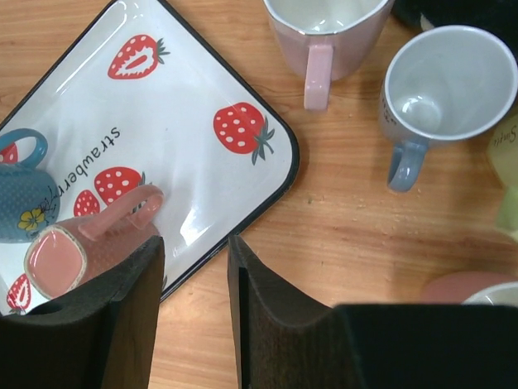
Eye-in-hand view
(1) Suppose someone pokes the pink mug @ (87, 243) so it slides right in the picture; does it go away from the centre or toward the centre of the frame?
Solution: Toward the centre
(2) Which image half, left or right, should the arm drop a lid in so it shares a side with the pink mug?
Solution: Left
